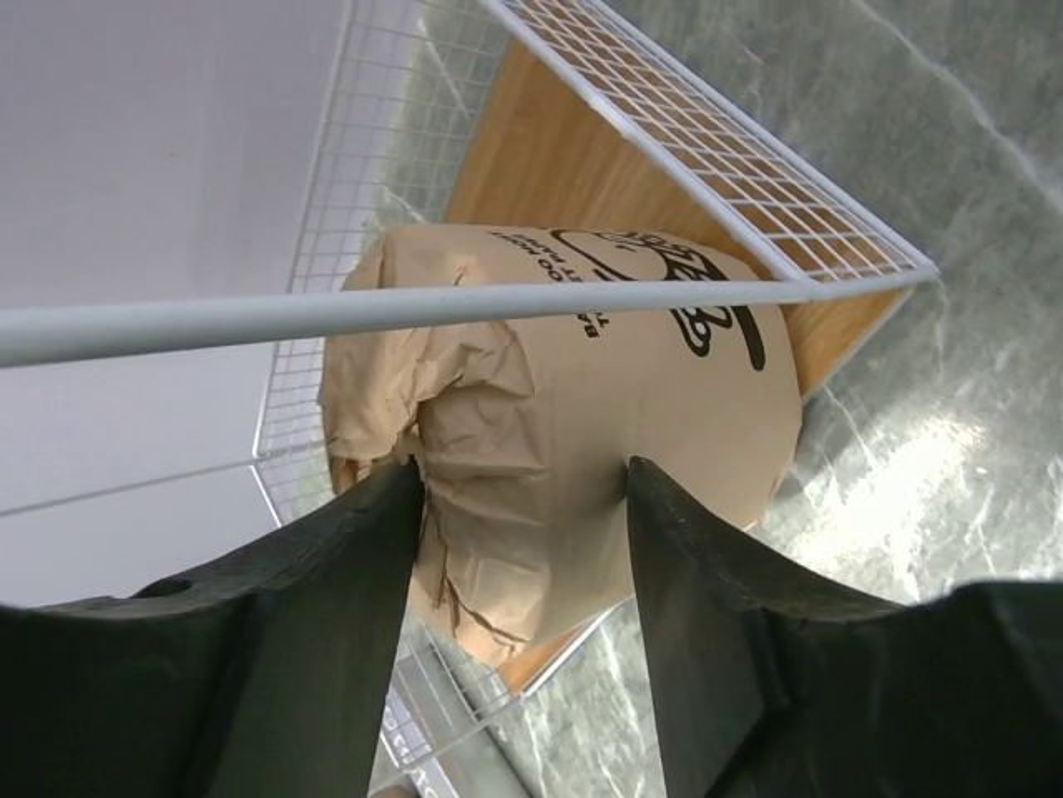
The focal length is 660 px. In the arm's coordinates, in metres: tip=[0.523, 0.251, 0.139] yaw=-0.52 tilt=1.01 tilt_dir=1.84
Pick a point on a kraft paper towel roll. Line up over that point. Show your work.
Kraft paper towel roll: pixel (565, 383)
Going straight down, the gripper lands at: (520, 476)
Offset right in the picture ≈ 0.016 m
Offset up in the picture ≈ 0.024 m
Picture right, in the arm's axes = (cos(yaw), sin(yaw)) = (cos(-0.52), sin(-0.52)) = (0.868, -0.497)
Picture up, in the arm's axes = (-sin(yaw), cos(yaw)) = (0.497, 0.868)
Move = offset right · picture right + offset up · picture up = 0.016 · (0.868, -0.497) + 0.024 · (0.497, 0.868) = (0.026, 0.013) m
Target = tip + move = (0.523, 0.251) + (0.026, 0.013) = (0.549, 0.264) m
Distance to move = √(0.026² + 0.013²) = 0.029 m
Lined up to begin with (within 0.02 m)? 0.029 ≥ 0.02, so no
